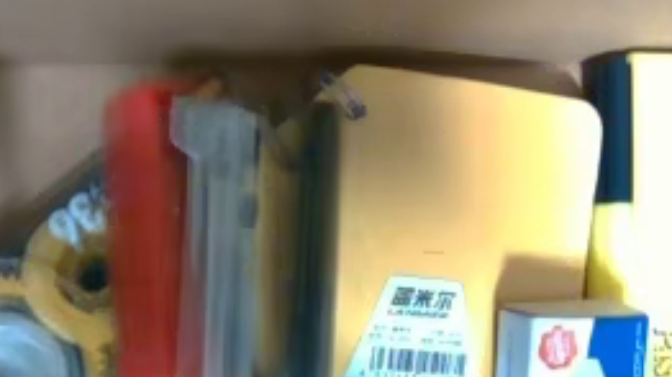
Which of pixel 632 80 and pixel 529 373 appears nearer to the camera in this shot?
pixel 529 373

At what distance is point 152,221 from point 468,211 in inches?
2.50

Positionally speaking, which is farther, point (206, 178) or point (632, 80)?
point (632, 80)

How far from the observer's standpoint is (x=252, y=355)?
0.155m

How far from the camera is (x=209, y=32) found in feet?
0.516

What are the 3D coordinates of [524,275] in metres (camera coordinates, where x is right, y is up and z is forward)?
(0.038, -0.018, 0.175)

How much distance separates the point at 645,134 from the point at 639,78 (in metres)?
0.012

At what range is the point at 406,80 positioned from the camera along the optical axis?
0.169m

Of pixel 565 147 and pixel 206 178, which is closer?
pixel 206 178

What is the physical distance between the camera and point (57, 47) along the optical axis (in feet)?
0.532

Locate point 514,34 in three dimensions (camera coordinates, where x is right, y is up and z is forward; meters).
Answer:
(0.033, 0.029, 0.168)

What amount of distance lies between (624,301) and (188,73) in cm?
10.2

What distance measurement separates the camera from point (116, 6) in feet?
0.461

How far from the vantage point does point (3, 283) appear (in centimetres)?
15.8

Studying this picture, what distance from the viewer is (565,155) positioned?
7.02 inches

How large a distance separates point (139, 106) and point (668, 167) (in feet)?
0.355

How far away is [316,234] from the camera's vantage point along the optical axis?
0.164 meters

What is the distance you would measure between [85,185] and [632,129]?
0.369 feet

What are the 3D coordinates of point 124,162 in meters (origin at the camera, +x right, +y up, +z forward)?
(-0.040, 0.005, 0.155)

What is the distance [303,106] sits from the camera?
0.555 feet
